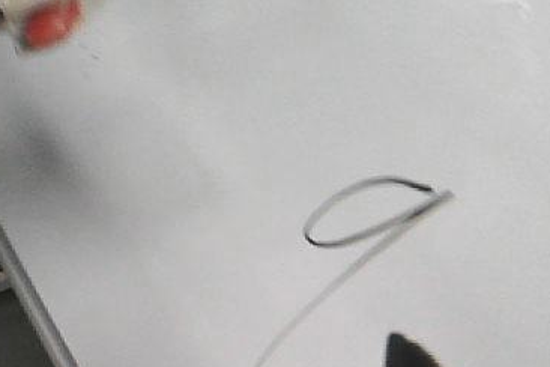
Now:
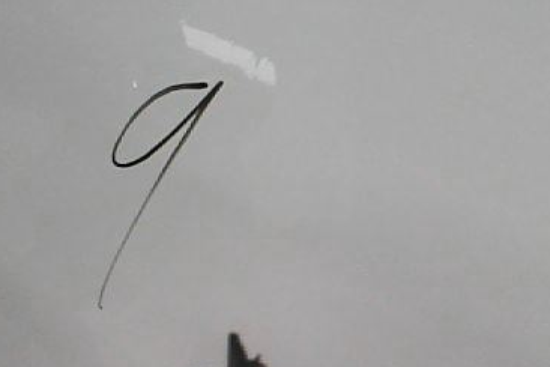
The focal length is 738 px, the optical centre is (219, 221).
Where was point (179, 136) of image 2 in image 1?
[382, 236]
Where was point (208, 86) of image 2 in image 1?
[431, 192]
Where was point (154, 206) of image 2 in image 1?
[336, 300]
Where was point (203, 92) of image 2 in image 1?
[424, 197]
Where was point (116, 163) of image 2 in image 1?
[307, 237]
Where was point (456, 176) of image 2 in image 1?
out of view
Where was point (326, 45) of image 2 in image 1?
out of view
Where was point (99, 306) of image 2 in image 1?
out of view
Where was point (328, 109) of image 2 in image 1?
out of view
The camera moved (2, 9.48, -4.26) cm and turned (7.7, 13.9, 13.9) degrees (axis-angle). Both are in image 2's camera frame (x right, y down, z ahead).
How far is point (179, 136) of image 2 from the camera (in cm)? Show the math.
In image 1: (382, 236)
Lens distortion: small
Without the rotation = (382, 236) rotated by (-7.7, -13.9, -13.9) degrees = (213, 316)
Disparity in y = 316 − 136 = 180 px
Pixels from centre = 316 − 221 = 95 px
Depth = (focal length × move down − pixels from centre × move ahead) ÷ disparity = (738 × 9.48 − 95 × (-4.26)) ÷ 180 = (6996.24 − (-404.7)) ÷ 180 = 7400.94 ÷ 180 = 41.1 cm
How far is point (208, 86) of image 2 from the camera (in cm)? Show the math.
In image 1: (431, 192)
Lens distortion: small
Without the rotation = (431, 192) rotated by (-7.7, -13.9, -13.9) degrees = (247, 263)
Disparity in y = 263 − 86 = 177 px
Pixels from centre = 263 − 221 = 42 px
Depth = (focal length × move down − pixels from centre × move ahead) ÷ disparity = (738 × 9.48 − 42 × (-4.26)) ÷ 177 = (6996.24 − (-178.92)) ÷ 177 = 7175.16 ÷ 177 = 40.5 cm
